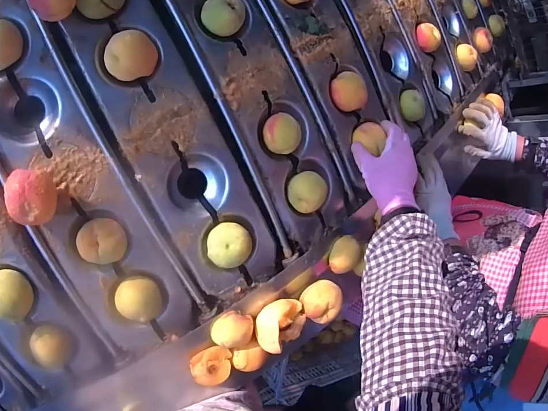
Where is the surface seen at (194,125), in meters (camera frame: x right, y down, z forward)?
(-0.099, -0.100, 0.429)

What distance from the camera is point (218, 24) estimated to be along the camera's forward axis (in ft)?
1.343

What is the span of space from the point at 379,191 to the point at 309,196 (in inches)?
3.96

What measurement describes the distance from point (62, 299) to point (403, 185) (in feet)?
1.587

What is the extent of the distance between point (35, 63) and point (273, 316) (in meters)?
0.441

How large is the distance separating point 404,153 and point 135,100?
0.387 metres

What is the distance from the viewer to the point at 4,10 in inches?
11.12

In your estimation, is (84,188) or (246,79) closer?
(84,188)

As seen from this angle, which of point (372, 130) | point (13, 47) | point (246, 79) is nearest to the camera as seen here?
point (13, 47)

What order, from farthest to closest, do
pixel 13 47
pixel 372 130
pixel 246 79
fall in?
pixel 372 130 → pixel 246 79 → pixel 13 47

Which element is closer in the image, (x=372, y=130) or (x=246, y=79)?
(x=246, y=79)

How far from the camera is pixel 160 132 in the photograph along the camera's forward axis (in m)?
0.407

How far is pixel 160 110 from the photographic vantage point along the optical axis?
1.325 feet

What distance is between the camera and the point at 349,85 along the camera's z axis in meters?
0.516

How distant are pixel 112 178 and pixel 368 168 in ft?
1.135

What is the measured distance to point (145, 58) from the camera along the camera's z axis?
0.373 meters

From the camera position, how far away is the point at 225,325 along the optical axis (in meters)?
0.449

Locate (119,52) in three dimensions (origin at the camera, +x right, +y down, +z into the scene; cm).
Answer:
(-17.2, -17.4, 35.0)

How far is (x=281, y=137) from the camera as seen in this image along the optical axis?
471 mm

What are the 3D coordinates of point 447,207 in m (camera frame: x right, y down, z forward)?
(0.303, 0.015, 0.566)

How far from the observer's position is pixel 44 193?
308 mm

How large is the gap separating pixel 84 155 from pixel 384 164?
0.402 metres

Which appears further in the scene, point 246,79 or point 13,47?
point 246,79
